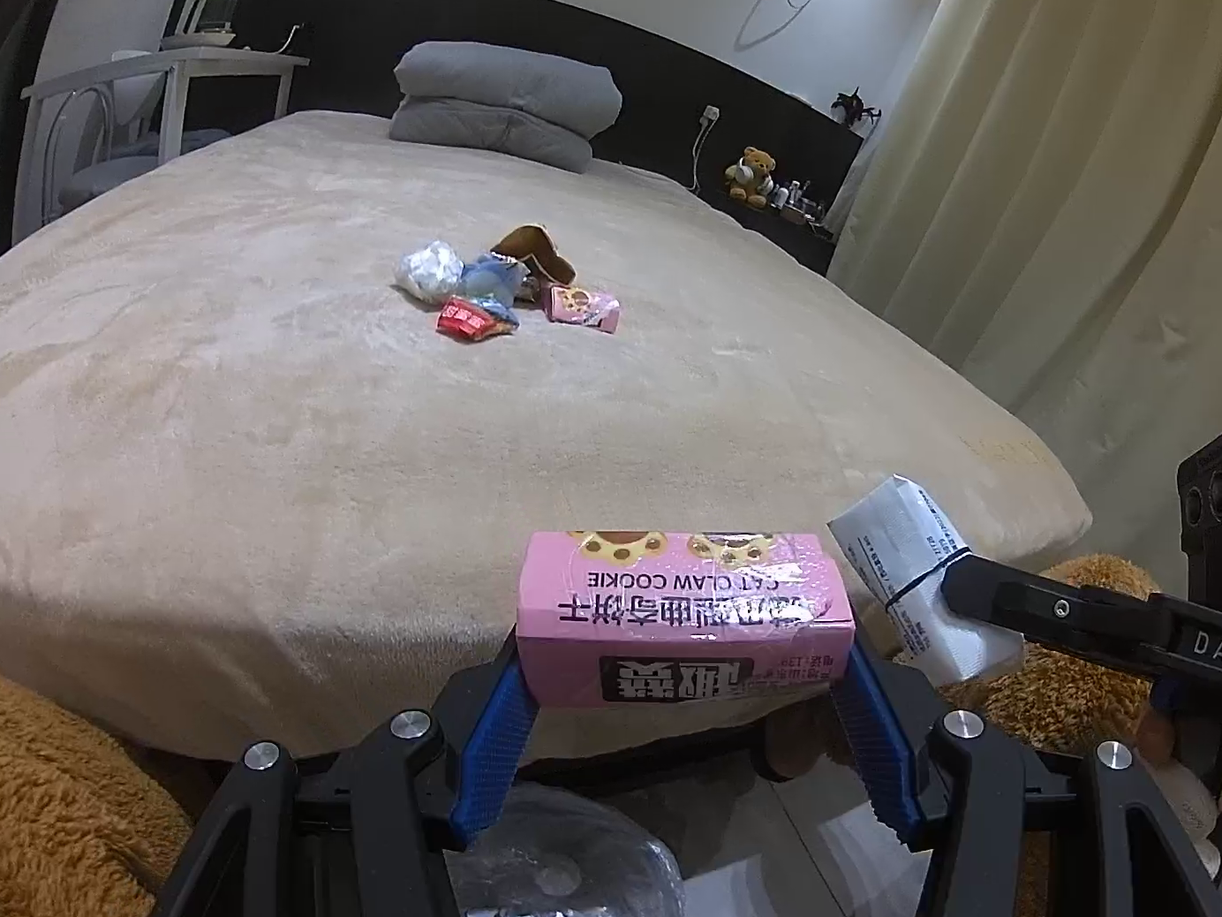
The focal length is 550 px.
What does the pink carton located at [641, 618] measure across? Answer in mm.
34

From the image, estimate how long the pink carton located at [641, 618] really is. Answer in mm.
63

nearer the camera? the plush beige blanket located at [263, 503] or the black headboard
plush beige blanket

